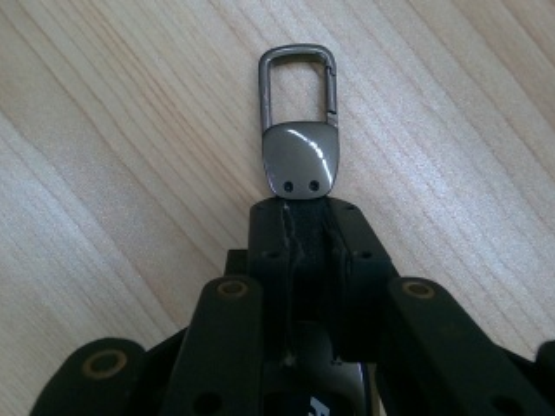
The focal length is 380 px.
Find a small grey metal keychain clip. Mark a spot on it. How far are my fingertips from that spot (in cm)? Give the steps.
Where the fingertips would meet: pixel (299, 229), depth ≈ 11.2 cm
Small grey metal keychain clip: pixel (299, 143), depth ≈ 8.3 cm
Forward = object depth − fingertip depth = 8.3 − 11.2 = -2.9 cm
Right of the fingertips ≈ -0.2 cm
Down from the fingertips ≈ -2.1 cm
Distance = √(forward² + right² + down²) = √((-2.9)² + (-0.2)² + (-2.1)²) = 3.6 cm
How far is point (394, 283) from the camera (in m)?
0.072
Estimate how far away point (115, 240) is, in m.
0.112
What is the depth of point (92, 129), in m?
0.110
